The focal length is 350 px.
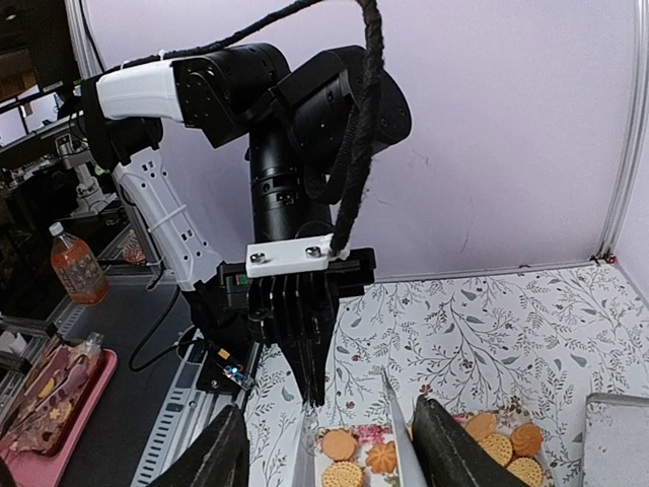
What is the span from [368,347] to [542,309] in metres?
0.306

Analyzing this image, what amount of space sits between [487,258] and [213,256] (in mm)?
530

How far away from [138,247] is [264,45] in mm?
747

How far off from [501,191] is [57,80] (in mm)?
991

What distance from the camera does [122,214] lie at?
108.1 cm

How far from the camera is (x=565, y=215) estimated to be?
1.924 feet

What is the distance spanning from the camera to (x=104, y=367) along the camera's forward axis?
0.499 m

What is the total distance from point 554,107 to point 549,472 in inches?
21.83

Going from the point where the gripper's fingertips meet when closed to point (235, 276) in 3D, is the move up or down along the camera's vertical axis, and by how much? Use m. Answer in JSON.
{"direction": "up", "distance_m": 0.031}

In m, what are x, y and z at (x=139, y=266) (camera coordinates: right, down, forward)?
(-0.461, 0.062, 0.771)

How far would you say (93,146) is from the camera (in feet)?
1.155

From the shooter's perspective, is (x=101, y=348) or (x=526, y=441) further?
(x=101, y=348)

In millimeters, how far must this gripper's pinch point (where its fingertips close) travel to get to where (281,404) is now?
390

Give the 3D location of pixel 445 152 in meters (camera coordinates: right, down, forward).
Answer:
(0.205, -0.152, 0.555)

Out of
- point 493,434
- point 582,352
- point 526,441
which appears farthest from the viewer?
point 582,352

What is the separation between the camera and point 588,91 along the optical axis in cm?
45.0

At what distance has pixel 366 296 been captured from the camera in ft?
1.971

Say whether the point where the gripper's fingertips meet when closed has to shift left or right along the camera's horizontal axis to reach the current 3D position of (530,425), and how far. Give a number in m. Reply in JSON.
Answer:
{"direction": "right", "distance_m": 0.245}

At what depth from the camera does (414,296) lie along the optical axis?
1.922ft

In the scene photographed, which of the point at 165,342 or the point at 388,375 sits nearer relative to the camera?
the point at 388,375

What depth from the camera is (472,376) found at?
0.430 meters

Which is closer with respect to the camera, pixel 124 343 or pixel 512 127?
pixel 512 127

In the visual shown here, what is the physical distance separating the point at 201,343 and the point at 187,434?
176 millimetres

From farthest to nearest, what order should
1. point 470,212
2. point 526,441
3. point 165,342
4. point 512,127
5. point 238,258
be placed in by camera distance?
point 238,258, point 470,212, point 165,342, point 512,127, point 526,441

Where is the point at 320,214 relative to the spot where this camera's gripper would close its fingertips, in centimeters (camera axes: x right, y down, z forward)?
(-0.5, -7.0, 13.9)

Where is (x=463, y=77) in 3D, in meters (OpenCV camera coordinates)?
(0.221, -0.261, 0.480)

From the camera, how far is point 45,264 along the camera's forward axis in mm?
2578
